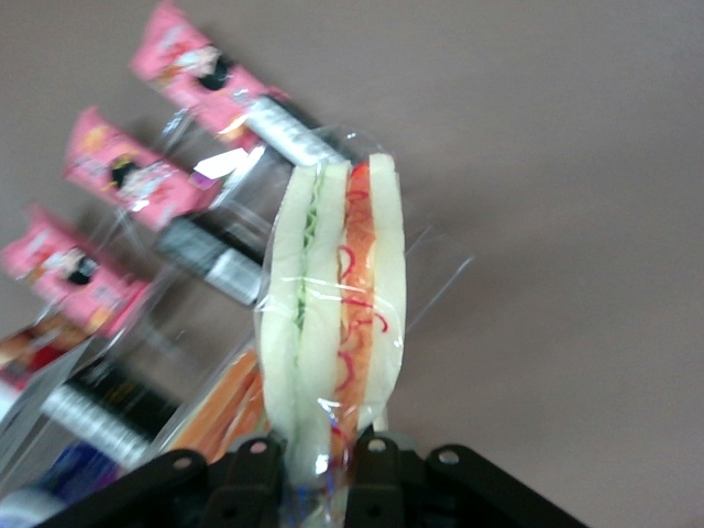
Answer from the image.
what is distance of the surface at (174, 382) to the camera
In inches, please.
17.2in or so.

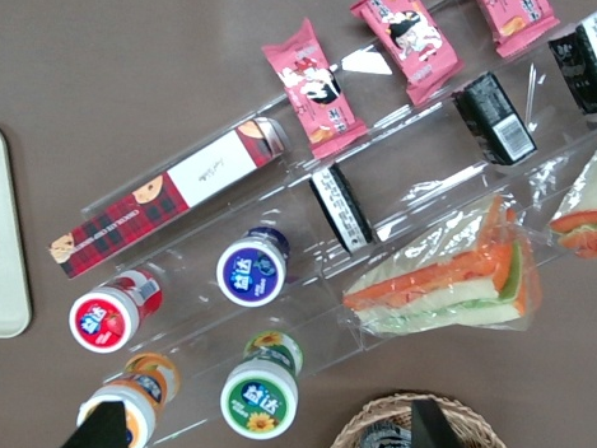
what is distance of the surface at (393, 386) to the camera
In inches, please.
22.8in or so.

